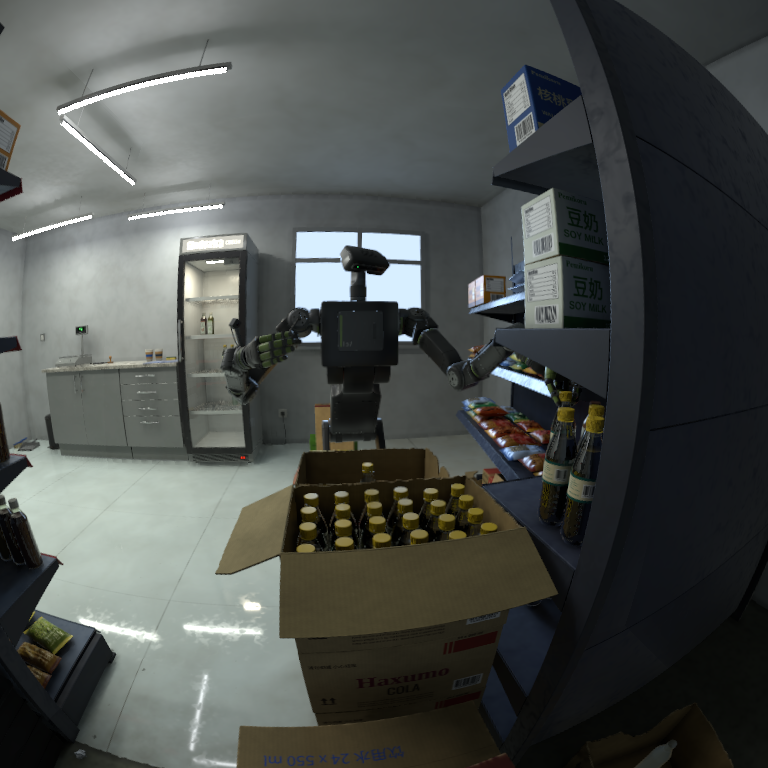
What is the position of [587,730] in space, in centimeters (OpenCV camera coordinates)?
(59.0, 100.5, 55.6)

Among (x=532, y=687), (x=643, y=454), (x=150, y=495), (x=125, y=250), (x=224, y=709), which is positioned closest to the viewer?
(x=643, y=454)

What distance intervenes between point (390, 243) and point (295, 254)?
37.73 inches

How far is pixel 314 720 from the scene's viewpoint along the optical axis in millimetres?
702

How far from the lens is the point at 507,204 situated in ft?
9.833

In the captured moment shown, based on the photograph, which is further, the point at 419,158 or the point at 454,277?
the point at 454,277

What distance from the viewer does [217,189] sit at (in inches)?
111.10

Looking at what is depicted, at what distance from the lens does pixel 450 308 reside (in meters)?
3.641

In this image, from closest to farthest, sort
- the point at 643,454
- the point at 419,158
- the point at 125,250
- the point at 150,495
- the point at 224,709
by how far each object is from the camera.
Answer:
the point at 643,454, the point at 224,709, the point at 150,495, the point at 419,158, the point at 125,250

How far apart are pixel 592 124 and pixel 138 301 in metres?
3.937

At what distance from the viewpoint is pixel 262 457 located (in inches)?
121.05

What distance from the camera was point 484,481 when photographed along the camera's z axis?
6.805 ft

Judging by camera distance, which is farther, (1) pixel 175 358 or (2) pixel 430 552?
(1) pixel 175 358

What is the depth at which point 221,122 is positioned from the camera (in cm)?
174.0

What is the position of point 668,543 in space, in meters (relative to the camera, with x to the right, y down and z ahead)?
(0.535, 0.300, 0.473)

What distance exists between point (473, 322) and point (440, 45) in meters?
2.811

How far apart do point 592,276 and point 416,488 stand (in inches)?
24.06

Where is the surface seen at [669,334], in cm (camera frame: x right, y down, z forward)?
(41.6, -7.2, 40.1)

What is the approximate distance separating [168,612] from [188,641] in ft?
0.670

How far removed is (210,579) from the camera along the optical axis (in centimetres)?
134.1

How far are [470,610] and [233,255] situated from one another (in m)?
2.881

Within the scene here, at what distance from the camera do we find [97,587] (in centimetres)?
107.6

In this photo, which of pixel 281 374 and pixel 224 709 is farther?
pixel 281 374
